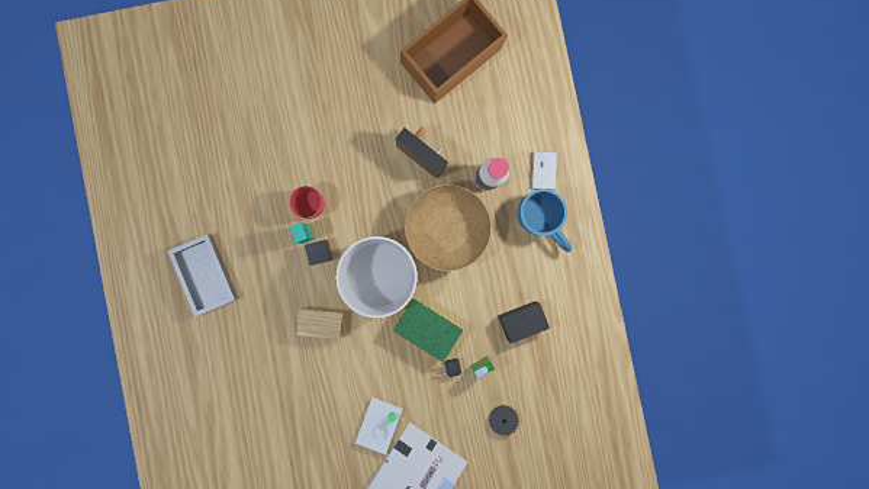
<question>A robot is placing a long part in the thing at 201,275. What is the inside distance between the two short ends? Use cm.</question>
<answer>10.1</answer>
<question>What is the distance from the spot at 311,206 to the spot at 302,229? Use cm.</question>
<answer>8.4</answer>
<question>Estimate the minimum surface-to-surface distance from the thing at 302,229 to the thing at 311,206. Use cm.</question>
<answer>0.7</answer>
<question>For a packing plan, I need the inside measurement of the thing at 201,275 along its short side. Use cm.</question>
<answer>5.5</answer>
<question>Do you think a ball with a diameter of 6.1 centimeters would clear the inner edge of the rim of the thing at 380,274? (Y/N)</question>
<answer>Y</answer>
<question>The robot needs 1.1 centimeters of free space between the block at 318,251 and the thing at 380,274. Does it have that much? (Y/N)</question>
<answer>Y</answer>
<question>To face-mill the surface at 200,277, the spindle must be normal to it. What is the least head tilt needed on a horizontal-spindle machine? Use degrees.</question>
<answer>90</answer>
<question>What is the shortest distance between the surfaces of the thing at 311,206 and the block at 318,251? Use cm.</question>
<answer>3.8</answer>
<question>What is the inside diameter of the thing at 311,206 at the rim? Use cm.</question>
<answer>4.9</answer>
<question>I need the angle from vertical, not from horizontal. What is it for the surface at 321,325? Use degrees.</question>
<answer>90</answer>
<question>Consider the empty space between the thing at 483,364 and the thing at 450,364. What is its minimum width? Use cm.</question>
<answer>1.6</answer>
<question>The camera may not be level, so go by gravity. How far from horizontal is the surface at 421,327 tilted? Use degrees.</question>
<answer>0</answer>
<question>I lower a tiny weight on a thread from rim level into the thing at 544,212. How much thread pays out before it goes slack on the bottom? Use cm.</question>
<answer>5.7</answer>
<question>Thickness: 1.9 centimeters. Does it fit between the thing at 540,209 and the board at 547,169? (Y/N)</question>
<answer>N</answer>
